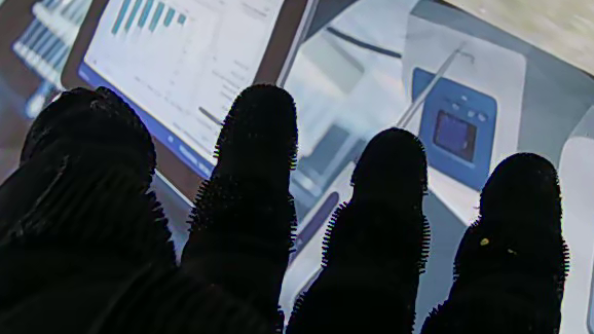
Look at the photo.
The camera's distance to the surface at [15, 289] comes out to 6.7 cm.
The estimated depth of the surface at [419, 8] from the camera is 66.9 cm.
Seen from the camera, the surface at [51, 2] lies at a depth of 92.4 cm.
